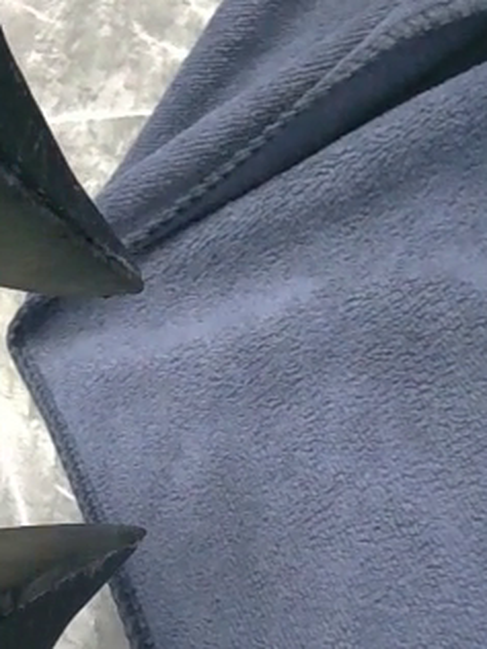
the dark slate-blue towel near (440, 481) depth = 6.6 inches
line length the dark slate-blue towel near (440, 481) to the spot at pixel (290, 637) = 1.8 inches
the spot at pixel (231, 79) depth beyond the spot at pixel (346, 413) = 1.8 inches
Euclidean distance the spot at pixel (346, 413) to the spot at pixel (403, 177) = 2.4 inches
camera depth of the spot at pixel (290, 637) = 6.4 inches
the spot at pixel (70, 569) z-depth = 4.0 inches
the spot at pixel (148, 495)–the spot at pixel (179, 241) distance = 2.7 inches
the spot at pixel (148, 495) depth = 7.4 inches
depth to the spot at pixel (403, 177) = 8.0 inches
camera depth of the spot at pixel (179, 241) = 8.5 inches
